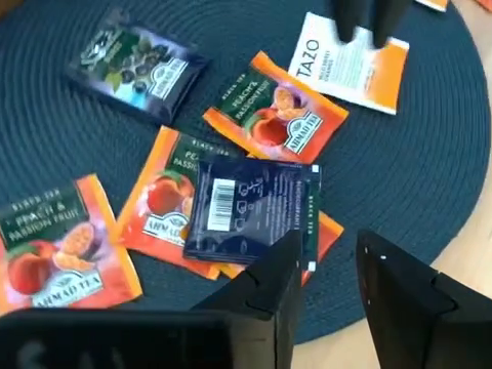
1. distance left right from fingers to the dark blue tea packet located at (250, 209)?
3.4 centimetres to the left
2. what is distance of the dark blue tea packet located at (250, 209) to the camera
20.2 centimetres
